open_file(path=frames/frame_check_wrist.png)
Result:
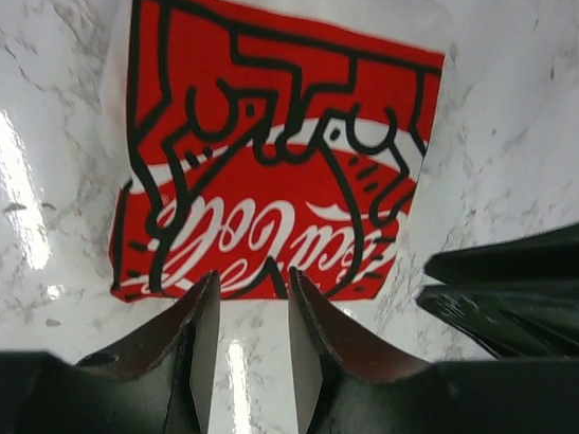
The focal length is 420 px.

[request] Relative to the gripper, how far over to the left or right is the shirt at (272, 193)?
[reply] 13 millimetres right.
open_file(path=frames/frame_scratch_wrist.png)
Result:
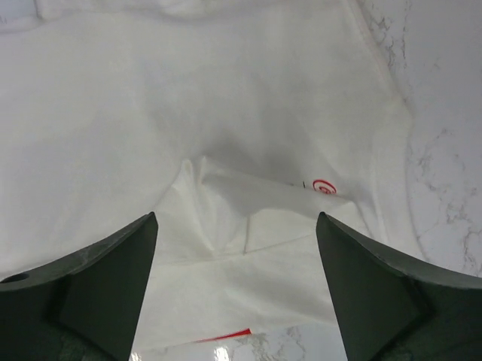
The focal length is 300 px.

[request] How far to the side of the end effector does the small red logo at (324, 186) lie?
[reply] 80 millimetres right.
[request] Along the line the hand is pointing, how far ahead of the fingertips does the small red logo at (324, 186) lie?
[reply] 88 millimetres.
